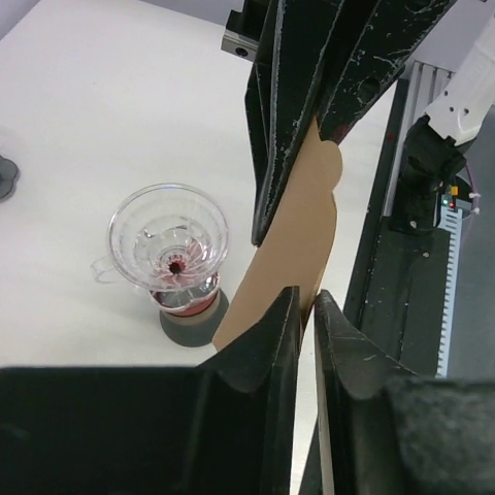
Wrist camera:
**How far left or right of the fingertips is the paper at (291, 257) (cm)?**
Left 0.5 centimeters

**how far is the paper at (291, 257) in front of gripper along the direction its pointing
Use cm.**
1.7 centimeters

